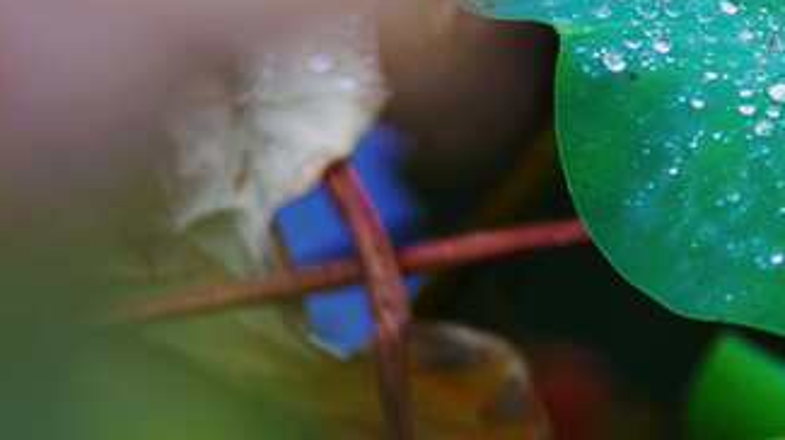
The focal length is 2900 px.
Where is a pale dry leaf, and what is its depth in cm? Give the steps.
Location: (271, 136)
Opposite edges: (189, 233), (365, 22)
Span in pixels = sqrt((365 - 189)**2 + (233 - 22)**2) = 275 px
Physical span ~ 4.5 cm
Depth = focal length * physical span / span in pixels = 2900 * 4.5 / 275 = 47.5 cm
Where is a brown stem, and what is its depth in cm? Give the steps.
Location: (351, 271)
Opposite edges: (124, 315), (583, 228)
Span in pixels = sqrt((583 - 124)**2 + (315 - 228)**2) = 467 px
Physical span ~ 7.8 cm
Depth = focal length * physical span / span in pixels = 2900 * 7.8 / 467 = 48.4 cm
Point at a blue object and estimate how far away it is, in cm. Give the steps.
Location: (334, 240)
Opposite edges: (320, 344), (382, 126)
Span in pixels = sqrt((382 - 320)**2 + (344 - 126)**2) = 227 px
Physical span ~ 4.8 cm
Depth = focal length * physical span / span in pixels = 2900 * 4.8 / 227 = 61.3 cm
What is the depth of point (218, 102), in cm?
46.7
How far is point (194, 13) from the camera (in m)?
0.40
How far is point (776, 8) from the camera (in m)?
0.44
